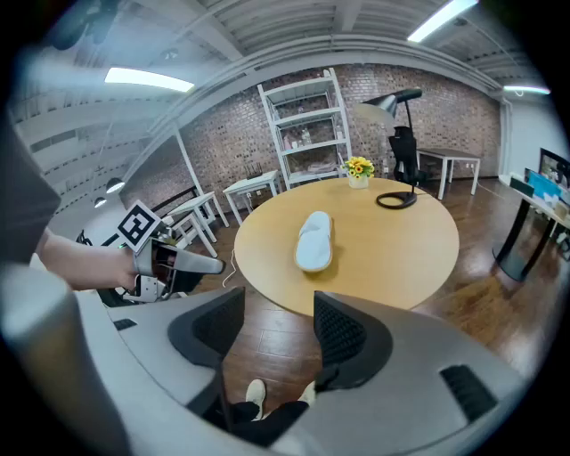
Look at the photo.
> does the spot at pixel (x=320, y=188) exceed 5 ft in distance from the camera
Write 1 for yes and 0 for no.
0
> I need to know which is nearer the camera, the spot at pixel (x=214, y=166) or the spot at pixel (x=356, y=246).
The nearer one is the spot at pixel (x=356, y=246).
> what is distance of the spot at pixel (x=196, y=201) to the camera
The depth is 7.2 ft.
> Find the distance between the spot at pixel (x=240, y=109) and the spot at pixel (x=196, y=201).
About 6.6 ft apart.
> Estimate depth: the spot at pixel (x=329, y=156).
I'd estimate 7.8 ft.
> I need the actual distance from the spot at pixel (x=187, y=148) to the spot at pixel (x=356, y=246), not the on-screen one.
12.8 ft
